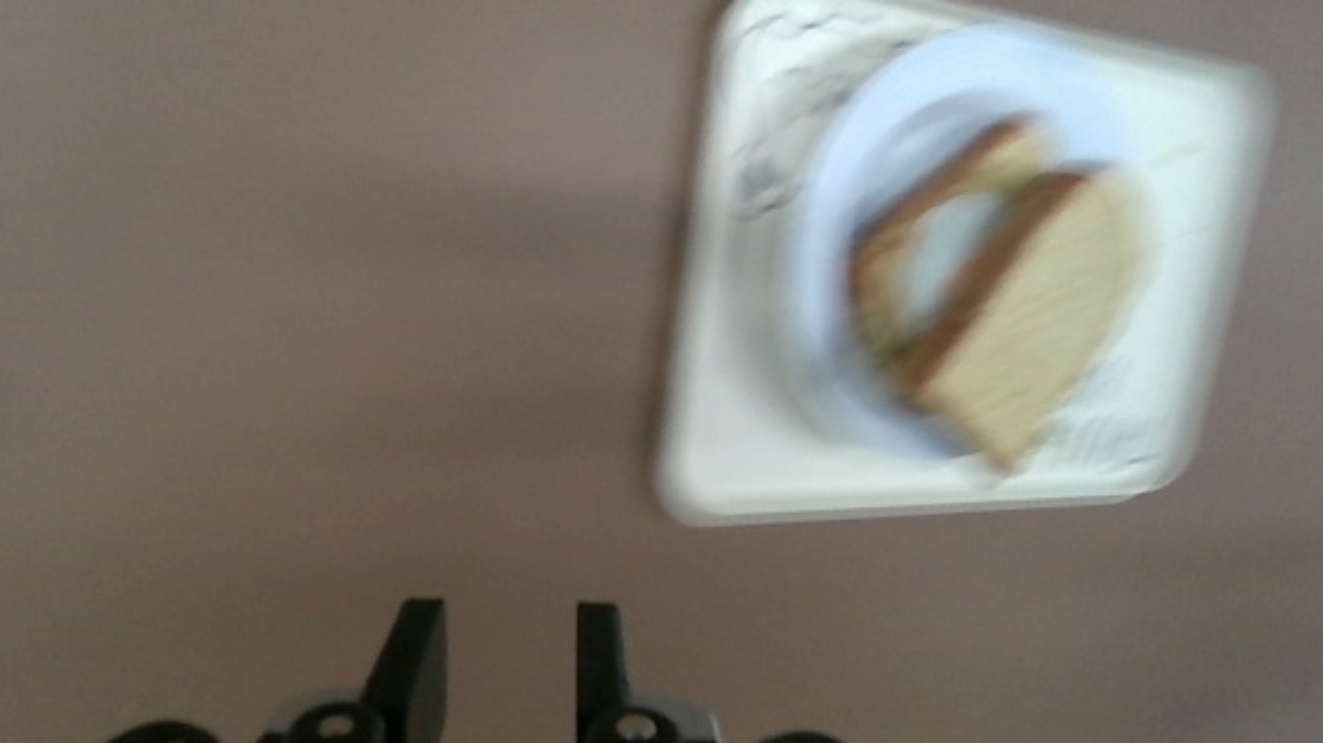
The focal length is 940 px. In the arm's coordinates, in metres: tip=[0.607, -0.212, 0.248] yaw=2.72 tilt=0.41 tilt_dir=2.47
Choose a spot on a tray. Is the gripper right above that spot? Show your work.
Tray: pixel (718, 448)
Spot straight below the gripper: (312, 383)
Offset right in the image ≈ 0.199 m
Offset up in the image ≈ -0.055 m
Image right, in the arm's axes = (cos(yaw), sin(yaw)) = (cos(2.72), sin(2.72)) = (-0.912, 0.409)
Image up, in the arm's axes = (-sin(yaw), cos(yaw)) = (-0.409, -0.912)
Move = offset right * image right + offset up * image up = 0.199 * (-0.912, 0.409) + (-0.055) * (-0.409, -0.912) = (-0.159, 0.132) m
Target = tip + move = (0.607, -0.212) + (-0.159, 0.132) = (0.448, -0.080) m
Distance to move = sqrt((-0.159)^2 + 0.132^2) = 0.207 m
Lined up (within 0.02 m)? 0.207 >= 0.02, so no
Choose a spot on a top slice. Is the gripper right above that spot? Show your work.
Top slice: pixel (1042, 318)
Spot straight below the gripper: (312, 383)
Offset right in the image ≈ 0.367 m
Offset up in the image ≈ 0.006 m
Image right, in the arm's axes = (cos(yaw), sin(yaw)) = (cos(2.72), sin(2.72)) = (-0.912, 0.409)
Image up, in the arm's axes = (-sin(yaw), cos(yaw)) = (-0.409, -0.912)
Move = offset right * image right + offset up * image up = 0.367 * (-0.912, 0.409) + 0.006 * (-0.409, -0.912) = (-0.337, 0.145) m
Target = tip + move = (0.607, -0.212) + (-0.337, 0.145) = (0.270, -0.067) m
Distance to move = sqrt((-0.337)^2 + 0.145^2) = 0.367 m
Lined up (within 0.02 m)? 0.367 >= 0.02, so no
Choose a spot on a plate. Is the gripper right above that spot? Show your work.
Plate: pixel (826, 232)
Spot straight below the gripper: (312, 383)
Offset right in the image ≈ 0.260 m
Offset up in the image ≈ 0.053 m
Image right, in the arm's axes = (cos(yaw), sin(yaw)) = (cos(2.72), sin(2.72)) = (-0.912, 0.409)
Image up, in the arm's axes = (-sin(yaw), cos(yaw)) = (-0.409, -0.912)
Move = offset right * image right + offset up * image up = 0.260 * (-0.912, 0.409) + 0.053 * (-0.409, -0.912) = (-0.259, 0.058) m
Target = tip + move = (0.607, -0.212) + (-0.259, 0.058) = (0.348, -0.154) m
Distance to move = sqrt((-0.259)^2 + 0.058^2) = 0.265 m
Lined up (within 0.02 m)? 0.265 >= 0.02, so no
